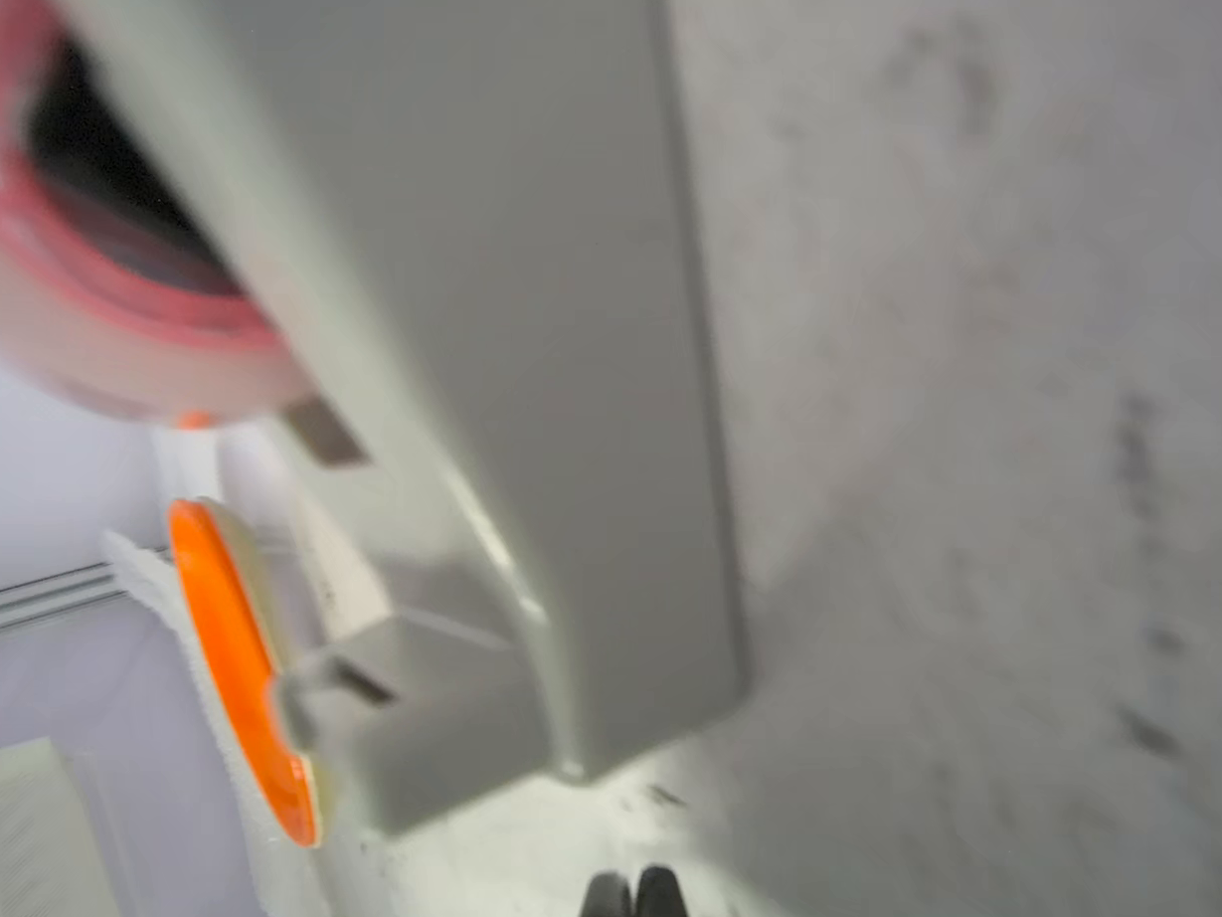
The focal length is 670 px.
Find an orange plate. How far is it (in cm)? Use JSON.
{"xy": [191, 517], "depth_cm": 27.1}
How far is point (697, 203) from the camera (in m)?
0.061
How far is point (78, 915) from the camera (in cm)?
58.3
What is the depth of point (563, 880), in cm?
14.5
